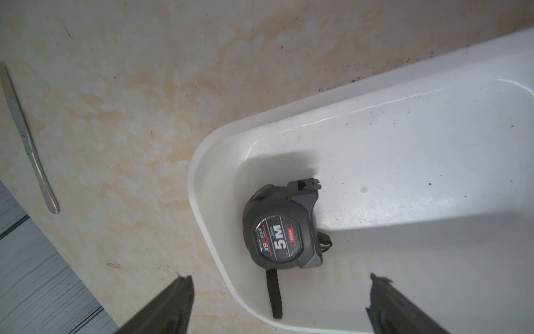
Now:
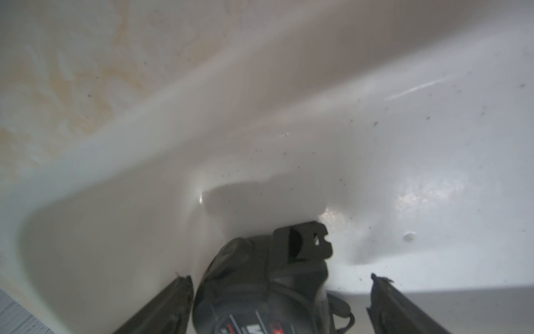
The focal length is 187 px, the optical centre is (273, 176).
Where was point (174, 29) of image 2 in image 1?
[248, 68]
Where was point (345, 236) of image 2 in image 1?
[329, 188]
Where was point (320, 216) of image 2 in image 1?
[315, 175]
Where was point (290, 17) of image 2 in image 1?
[308, 70]
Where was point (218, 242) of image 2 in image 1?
[250, 192]
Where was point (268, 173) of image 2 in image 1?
[288, 148]
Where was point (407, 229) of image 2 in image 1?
[362, 184]
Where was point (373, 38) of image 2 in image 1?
[345, 84]
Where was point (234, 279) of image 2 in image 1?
[267, 202]
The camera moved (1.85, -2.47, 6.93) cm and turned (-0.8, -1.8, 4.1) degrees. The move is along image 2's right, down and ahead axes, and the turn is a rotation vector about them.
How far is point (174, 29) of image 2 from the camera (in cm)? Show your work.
Same point in image 1: (248, 68)
Lens distortion: small, but non-square pixels can throw off triangulation
Depth by eye ≈ 7.3 cm
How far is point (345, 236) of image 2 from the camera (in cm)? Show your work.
Same point in image 1: (329, 188)
Lens distortion: small
Without the rotation = (329, 188) rotated by (0.8, 1.8, -4.1) degrees = (336, 181)
Parallax in y = 181 - 236 = -55 px
Pixels from centre = 181 - 176 = 5 px
Depth = (focal length · move down - pixels from centre · move ahead) / parallax = (187 · (-2.47) - 5 · 6.93) / (-55) = (-461.89 - 34.65) / (-55) = -496.54 / (-55) = 9.0 cm
